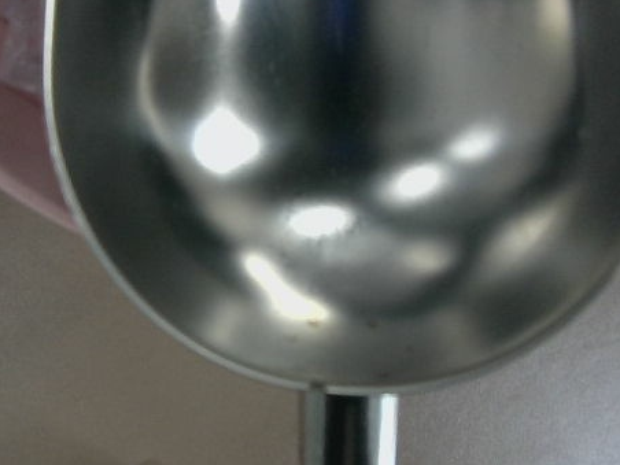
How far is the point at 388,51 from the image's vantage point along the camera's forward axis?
12.1 centimetres

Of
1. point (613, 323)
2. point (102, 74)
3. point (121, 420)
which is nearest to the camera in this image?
point (102, 74)

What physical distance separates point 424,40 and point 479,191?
0.100ft

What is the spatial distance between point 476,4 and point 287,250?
0.191 ft

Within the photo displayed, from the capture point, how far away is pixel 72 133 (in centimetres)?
10.9

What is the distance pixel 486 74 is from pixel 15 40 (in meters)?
0.105

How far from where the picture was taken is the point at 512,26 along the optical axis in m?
0.119

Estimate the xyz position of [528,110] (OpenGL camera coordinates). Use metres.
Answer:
(0.041, 0.023, -0.119)

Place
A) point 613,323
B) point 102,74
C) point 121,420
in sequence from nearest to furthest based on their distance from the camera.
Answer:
point 102,74, point 121,420, point 613,323

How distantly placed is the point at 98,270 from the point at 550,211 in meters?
0.175

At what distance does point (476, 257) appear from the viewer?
0.119 m

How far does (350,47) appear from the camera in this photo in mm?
121

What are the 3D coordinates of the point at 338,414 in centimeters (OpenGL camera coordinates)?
(0.5, -3.0, -10.6)

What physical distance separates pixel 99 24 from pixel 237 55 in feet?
0.084

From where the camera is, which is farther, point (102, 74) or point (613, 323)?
point (613, 323)

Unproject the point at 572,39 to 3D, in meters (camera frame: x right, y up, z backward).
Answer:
(0.048, 0.035, -0.116)

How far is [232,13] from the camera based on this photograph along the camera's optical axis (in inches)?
4.68

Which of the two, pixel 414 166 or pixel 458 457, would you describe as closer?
pixel 414 166

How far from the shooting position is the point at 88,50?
0.364ft

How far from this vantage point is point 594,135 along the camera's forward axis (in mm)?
117

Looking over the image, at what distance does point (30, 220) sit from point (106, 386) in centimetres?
8.0

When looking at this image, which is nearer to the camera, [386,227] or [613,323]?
[386,227]

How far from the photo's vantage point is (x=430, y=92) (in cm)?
12.2
